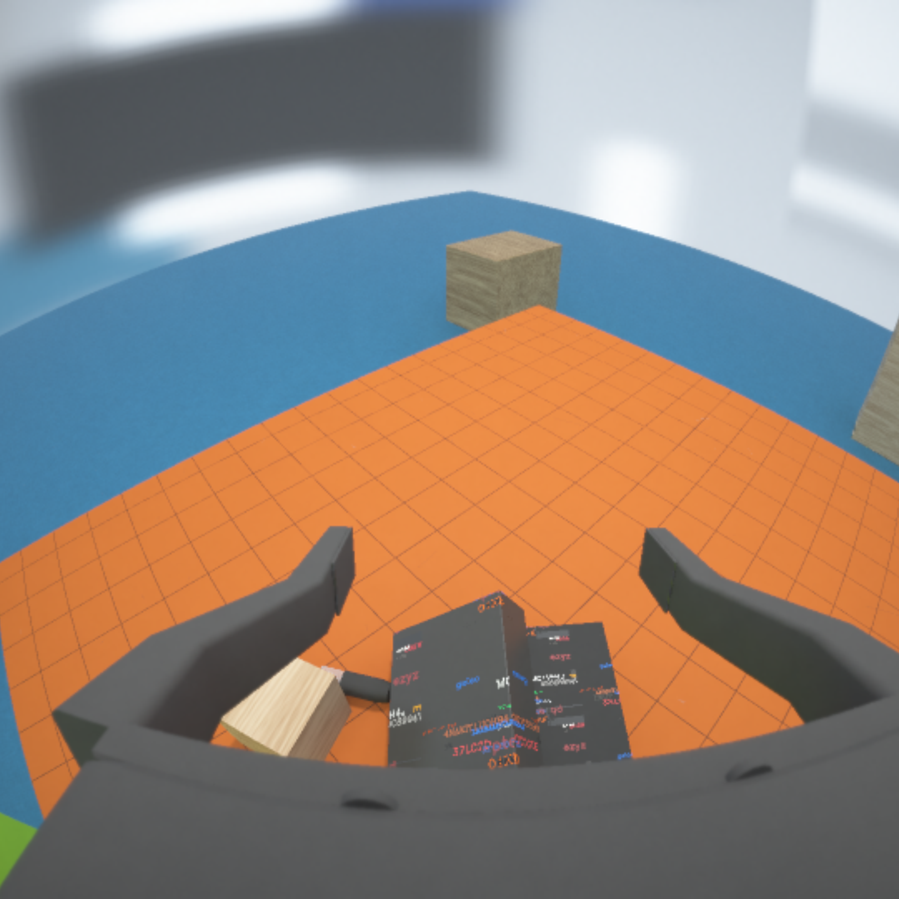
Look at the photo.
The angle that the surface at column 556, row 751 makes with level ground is 0°.
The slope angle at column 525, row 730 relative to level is 54°.
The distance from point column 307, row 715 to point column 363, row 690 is 5.2 cm.
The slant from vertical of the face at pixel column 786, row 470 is 90°.
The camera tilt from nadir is 51°.
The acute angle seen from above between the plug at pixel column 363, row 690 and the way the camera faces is 78°.
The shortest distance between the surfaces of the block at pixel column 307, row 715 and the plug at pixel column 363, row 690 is 0.4 cm.
